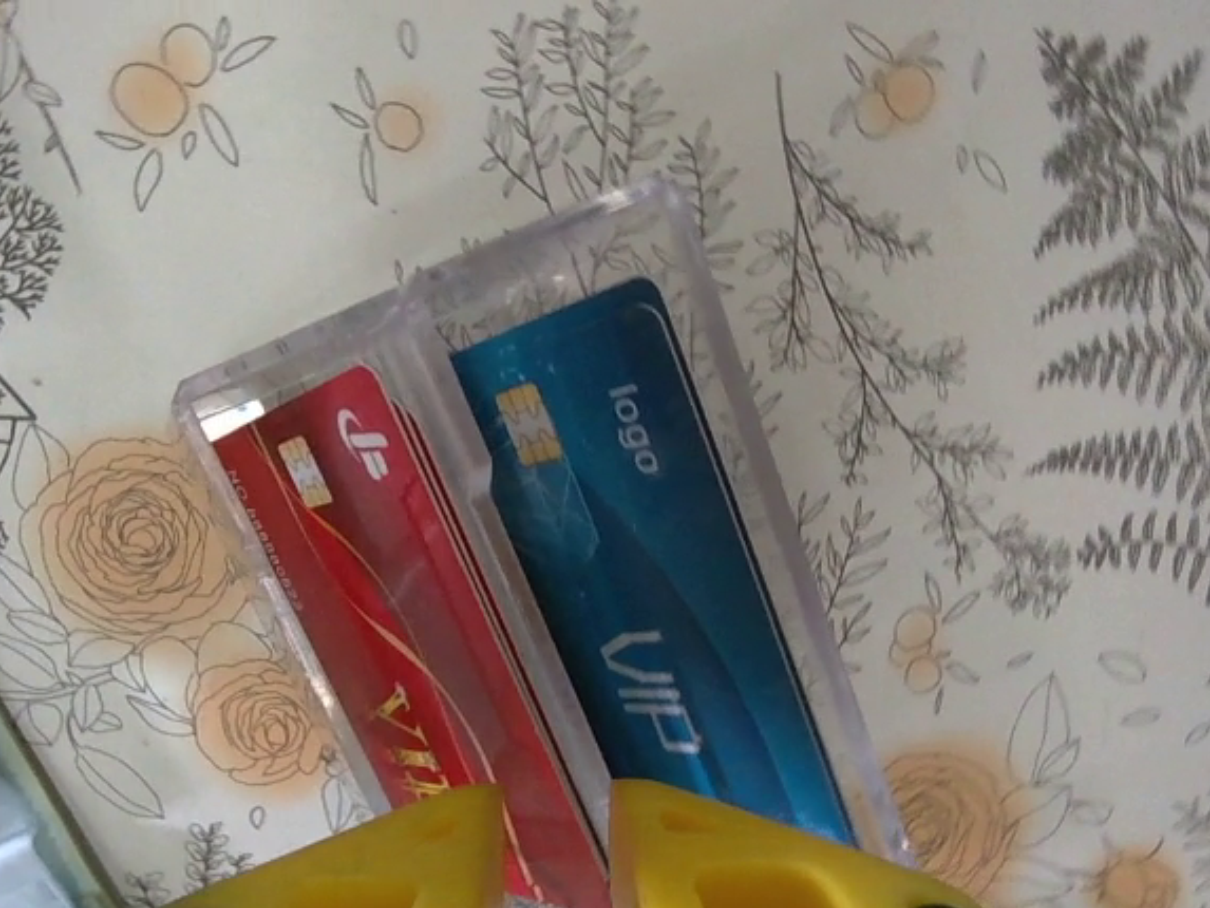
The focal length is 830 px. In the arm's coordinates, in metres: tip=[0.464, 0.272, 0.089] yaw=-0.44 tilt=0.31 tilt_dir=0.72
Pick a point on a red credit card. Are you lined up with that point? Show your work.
Red credit card: at (353, 459)
Where the gripper would land: (537, 738)
Offset right in the picture ≈ -0.024 m
Offset up in the picture ≈ 0.039 m
Picture right, in the arm's axes = (cos(yaw), sin(yaw)) = (cos(-0.44), sin(-0.44)) = (0.905, -0.426)
Picture up, in the arm's axes = (-sin(yaw), cos(yaw)) = (0.426, 0.905)
Move = offset right * picture right + offset up * picture up = -0.024 * (0.905, -0.426) + 0.039 * (0.426, 0.905) = (-0.005, 0.046) m
Target = tip + move = (0.464, 0.272) + (-0.005, 0.046) = (0.459, 0.318) m
Length of the move = sqrt((-0.005)^2 + 0.046^2) = 0.046 m
Lined up (within 0.02 m)? 0.046 >= 0.02, so no
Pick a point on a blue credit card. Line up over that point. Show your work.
Blue credit card: at (611, 490)
Where the gripper would land: (537, 738)
Offset right in the picture ≈ 0.010 m
Offset up in the picture ≈ 0.035 m
Picture right, in the arm's axes = (cos(yaw), sin(yaw)) = (cos(-0.44), sin(-0.44)) = (0.905, -0.426)
Picture up, in the arm's axes = (-sin(yaw), cos(yaw)) = (0.426, 0.905)
Move = offset right * picture right + offset up * picture up = 0.010 * (0.905, -0.426) + 0.035 * (0.426, 0.905) = (0.024, 0.027) m
Target = tip + move = (0.464, 0.272) + (0.024, 0.027) = (0.488, 0.299) m
Length of the move = sqrt(0.024^2 + 0.027^2) = 0.036 m
Already lined up (within 0.02 m)? 0.036 >= 0.02, so no
